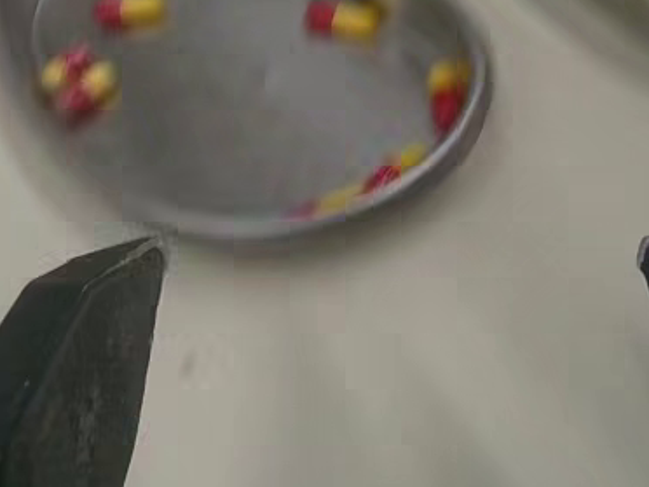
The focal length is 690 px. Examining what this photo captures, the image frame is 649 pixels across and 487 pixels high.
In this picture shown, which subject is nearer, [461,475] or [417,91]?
[461,475]

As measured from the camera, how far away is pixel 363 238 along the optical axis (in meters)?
0.18

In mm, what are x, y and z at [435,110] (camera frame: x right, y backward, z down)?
(32, -197, -38)

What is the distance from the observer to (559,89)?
19.6 cm

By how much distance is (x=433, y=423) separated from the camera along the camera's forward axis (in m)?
0.16

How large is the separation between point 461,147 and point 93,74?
0.11m

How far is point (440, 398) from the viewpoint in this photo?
16.1 cm

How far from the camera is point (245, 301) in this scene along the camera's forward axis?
0.17m

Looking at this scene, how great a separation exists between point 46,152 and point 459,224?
120 millimetres

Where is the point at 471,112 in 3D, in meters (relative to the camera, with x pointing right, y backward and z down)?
(0.041, -0.187, -0.036)

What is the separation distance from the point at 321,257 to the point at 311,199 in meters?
0.02

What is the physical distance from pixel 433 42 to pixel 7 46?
0.13m

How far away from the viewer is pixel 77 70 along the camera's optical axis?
0.685ft

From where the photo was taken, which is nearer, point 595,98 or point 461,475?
point 461,475

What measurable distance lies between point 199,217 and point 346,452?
0.07 metres

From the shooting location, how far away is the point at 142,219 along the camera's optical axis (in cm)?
18.2

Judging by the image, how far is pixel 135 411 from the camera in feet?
0.30

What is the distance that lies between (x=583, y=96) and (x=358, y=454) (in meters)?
0.12

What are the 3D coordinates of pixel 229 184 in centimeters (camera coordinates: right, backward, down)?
(-2.6, -18.9, -1.6)

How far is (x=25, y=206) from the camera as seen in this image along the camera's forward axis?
0.19 metres

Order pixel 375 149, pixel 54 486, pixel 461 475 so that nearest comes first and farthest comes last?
pixel 54 486
pixel 461 475
pixel 375 149

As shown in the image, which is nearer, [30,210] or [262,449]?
[262,449]

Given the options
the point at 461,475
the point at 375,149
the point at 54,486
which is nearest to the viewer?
the point at 54,486
